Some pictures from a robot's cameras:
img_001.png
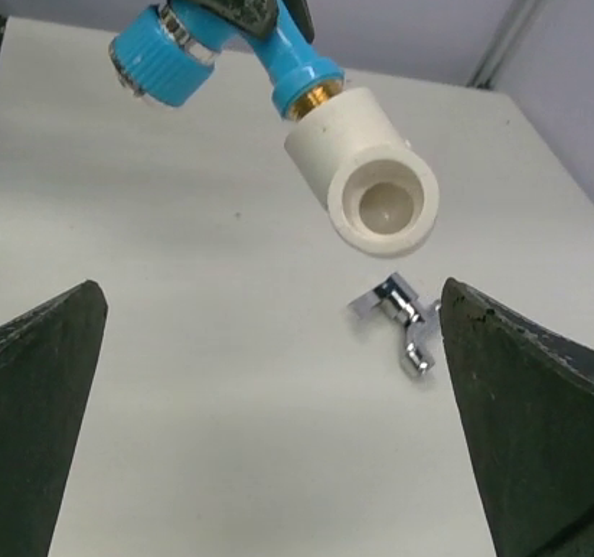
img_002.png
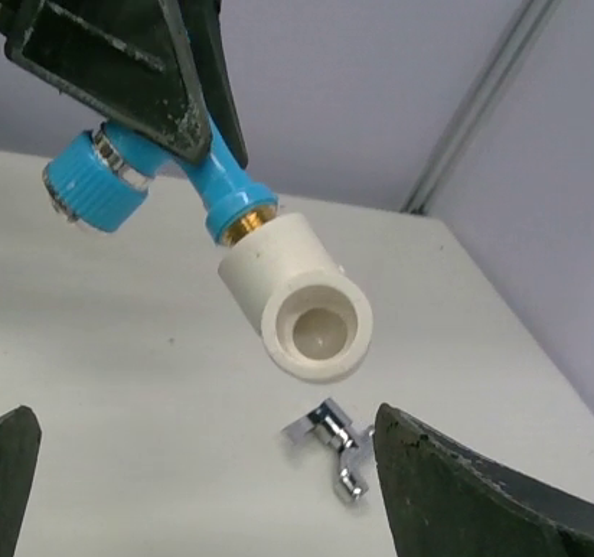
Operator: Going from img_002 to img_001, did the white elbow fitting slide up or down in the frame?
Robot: up
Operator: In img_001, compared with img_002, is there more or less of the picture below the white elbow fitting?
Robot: more
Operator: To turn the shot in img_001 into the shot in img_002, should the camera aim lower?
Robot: no
